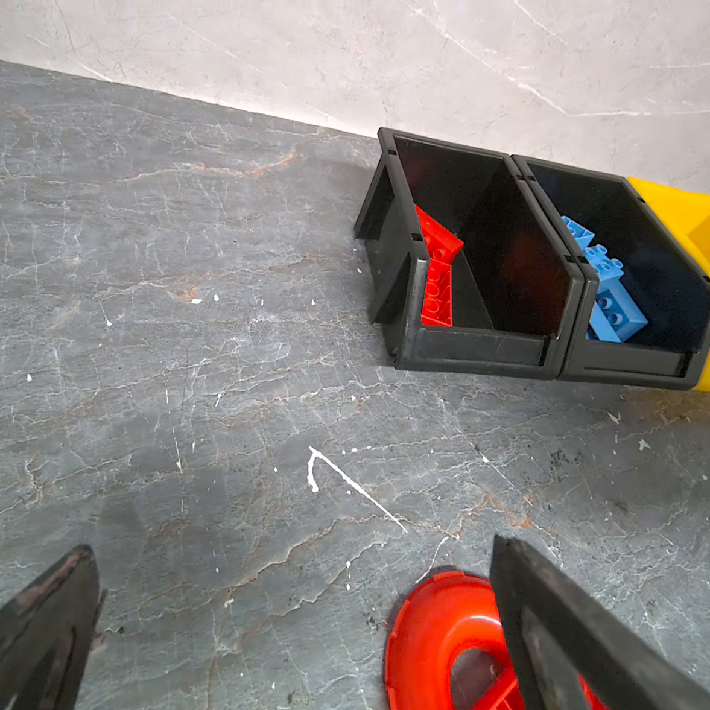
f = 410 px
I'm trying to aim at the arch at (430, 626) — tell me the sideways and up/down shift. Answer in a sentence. It needs 64mm right and 114mm down.
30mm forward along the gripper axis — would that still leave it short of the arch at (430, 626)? Yes
